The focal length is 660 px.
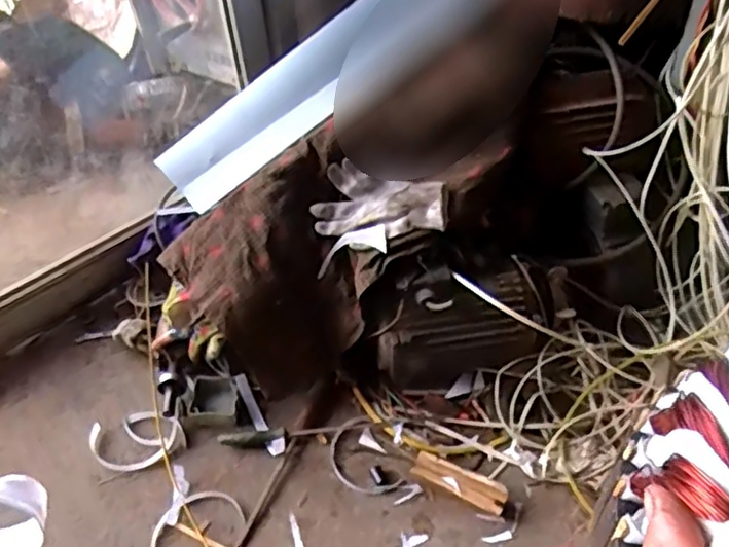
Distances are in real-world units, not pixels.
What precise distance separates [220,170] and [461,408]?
51.6 cm

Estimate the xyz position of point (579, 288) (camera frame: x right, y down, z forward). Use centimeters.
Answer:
(34.5, 2.4, 106.1)

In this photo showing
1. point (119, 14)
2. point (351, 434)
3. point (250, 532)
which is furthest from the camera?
point (119, 14)

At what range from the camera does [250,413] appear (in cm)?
103.0

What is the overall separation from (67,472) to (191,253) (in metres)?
0.372

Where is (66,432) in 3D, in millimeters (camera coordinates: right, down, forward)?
(-462, 246, 1023)

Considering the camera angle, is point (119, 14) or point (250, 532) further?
point (119, 14)

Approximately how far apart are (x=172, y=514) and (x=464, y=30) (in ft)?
2.790

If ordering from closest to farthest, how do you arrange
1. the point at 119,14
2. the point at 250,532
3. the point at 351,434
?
the point at 250,532
the point at 351,434
the point at 119,14

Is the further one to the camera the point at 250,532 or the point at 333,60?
the point at 333,60

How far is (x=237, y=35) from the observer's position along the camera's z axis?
1164 millimetres

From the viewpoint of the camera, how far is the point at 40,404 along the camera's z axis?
3.564 feet

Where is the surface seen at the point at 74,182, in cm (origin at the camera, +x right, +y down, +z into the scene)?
(-61.9, -19.4, 140.9)

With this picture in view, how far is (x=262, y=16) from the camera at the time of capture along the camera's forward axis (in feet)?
3.813

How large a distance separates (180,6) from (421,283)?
904 millimetres

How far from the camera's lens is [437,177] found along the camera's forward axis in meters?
0.954

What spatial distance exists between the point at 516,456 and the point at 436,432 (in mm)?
119

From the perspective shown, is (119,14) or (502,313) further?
(119,14)

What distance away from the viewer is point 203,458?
986 mm

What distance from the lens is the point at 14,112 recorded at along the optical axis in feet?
3.134

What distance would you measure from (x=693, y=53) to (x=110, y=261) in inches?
38.71

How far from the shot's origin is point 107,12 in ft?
5.471

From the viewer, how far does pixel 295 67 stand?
3.502 ft
